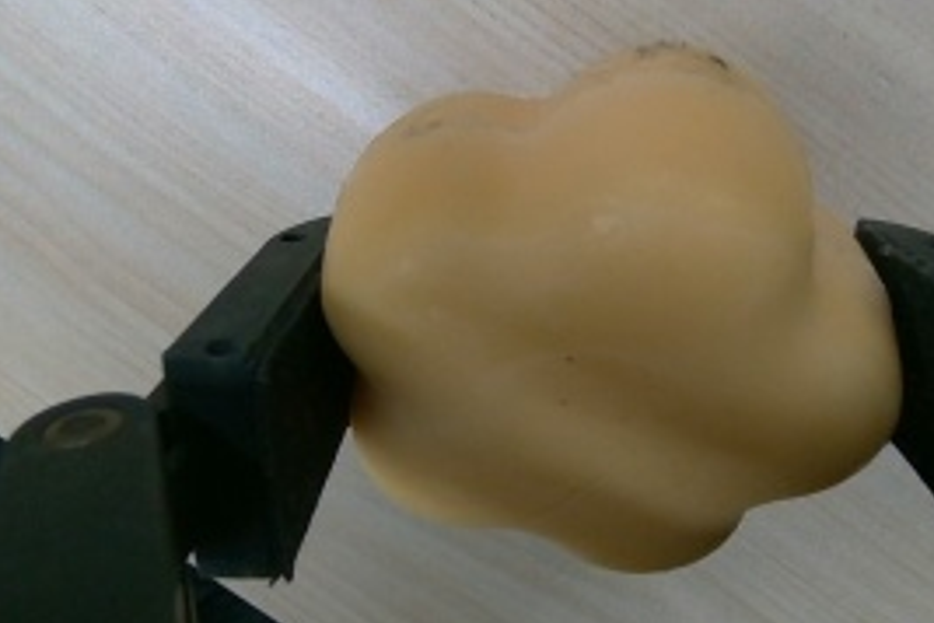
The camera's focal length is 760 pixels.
Can you tell whether the lumpy yellow-orange pepper @ (606, 306) is broader than 40 mm? (Y/N) -> Y.
